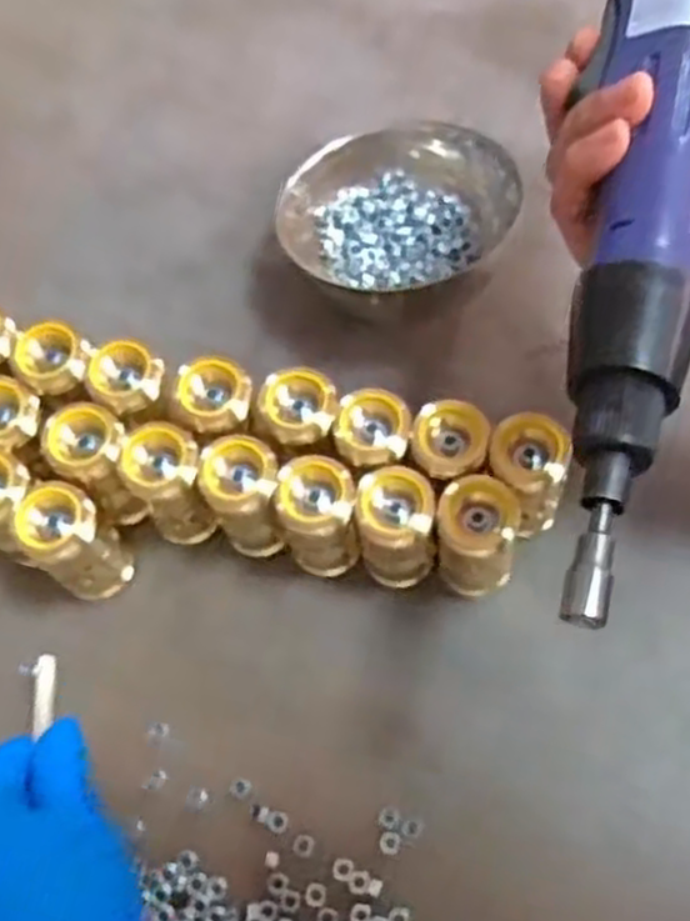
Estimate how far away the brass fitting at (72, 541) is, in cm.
39.0
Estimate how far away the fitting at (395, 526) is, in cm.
38.3
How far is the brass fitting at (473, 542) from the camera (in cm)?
38.8
